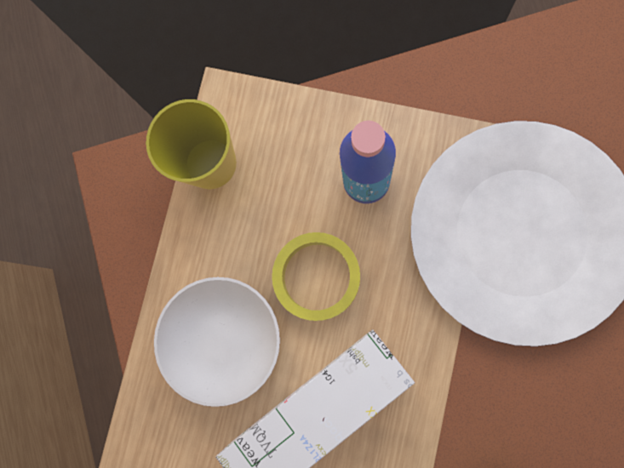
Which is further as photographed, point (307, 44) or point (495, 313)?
point (307, 44)

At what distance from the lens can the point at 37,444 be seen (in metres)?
1.123

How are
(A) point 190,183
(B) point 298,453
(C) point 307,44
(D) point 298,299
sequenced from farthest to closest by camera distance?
(C) point 307,44, (D) point 298,299, (A) point 190,183, (B) point 298,453

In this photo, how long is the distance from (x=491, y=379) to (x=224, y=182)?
37.7cm

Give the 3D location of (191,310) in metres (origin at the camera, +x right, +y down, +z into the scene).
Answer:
(-0.137, 0.087, 0.689)

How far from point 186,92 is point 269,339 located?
656 mm

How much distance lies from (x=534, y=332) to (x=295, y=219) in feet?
0.964

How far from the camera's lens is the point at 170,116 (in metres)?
0.646

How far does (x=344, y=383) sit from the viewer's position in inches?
23.85

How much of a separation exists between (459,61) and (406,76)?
0.065 meters

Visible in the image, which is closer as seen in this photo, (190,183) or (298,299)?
(190,183)

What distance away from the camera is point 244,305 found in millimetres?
687

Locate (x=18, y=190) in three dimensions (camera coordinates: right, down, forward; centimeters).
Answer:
(-68.4, -10.2, 140.9)

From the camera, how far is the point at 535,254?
0.672 metres

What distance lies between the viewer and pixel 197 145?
722mm

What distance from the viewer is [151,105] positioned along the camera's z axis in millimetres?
1173

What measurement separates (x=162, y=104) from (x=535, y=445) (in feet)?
2.949

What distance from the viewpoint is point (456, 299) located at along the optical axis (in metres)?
0.662

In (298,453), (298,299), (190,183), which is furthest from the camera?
(298,299)

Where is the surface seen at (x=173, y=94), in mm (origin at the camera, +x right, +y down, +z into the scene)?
(-265, -268, 1152)

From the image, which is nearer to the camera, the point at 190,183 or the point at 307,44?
the point at 190,183

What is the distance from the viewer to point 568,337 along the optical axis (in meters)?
0.642

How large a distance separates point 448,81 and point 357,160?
0.226m
